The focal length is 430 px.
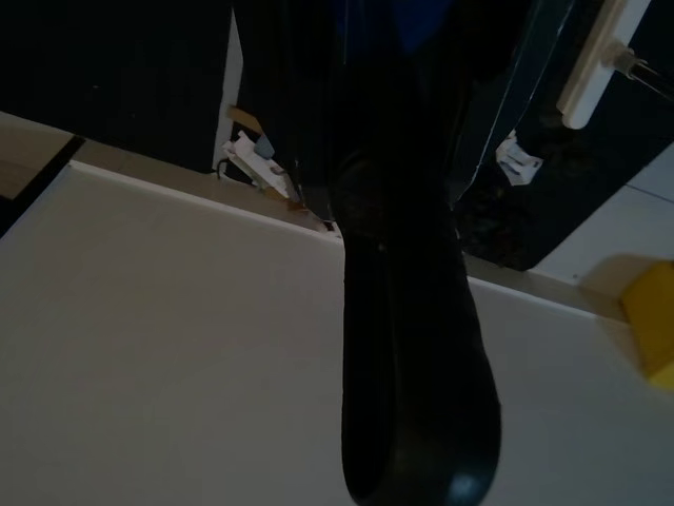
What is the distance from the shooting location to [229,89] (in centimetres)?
53.6

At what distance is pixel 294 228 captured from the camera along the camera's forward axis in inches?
24.91

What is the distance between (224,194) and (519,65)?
60.0 cm

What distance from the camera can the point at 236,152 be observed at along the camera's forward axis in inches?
23.48

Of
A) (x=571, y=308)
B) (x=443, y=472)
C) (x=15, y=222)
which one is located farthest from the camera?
(x=571, y=308)

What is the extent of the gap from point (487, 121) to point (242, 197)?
59.2 cm

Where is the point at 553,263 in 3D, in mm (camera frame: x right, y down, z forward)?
(387, 27, 761)

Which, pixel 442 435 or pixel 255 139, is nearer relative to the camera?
pixel 442 435

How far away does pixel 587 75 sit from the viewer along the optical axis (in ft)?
1.462

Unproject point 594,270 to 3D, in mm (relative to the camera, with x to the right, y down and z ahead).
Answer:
(469, 41, 775)

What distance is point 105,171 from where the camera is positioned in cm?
59.5

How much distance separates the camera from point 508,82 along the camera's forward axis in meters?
0.063

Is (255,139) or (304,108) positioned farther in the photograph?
(255,139)

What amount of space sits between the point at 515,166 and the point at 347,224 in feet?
1.835

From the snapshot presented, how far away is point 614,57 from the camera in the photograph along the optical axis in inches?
16.83

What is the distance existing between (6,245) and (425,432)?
0.574 meters

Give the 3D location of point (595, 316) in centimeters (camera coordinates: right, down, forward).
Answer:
(47.1, 12.5, 77.5)

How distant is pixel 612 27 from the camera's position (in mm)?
417

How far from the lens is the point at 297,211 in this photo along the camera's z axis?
2.144ft

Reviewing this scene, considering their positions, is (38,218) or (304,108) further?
(38,218)

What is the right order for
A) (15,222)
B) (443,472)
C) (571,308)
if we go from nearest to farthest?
(443,472) → (15,222) → (571,308)

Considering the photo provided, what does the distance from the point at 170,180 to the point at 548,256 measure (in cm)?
63.7

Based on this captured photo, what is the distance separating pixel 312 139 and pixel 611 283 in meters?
0.891
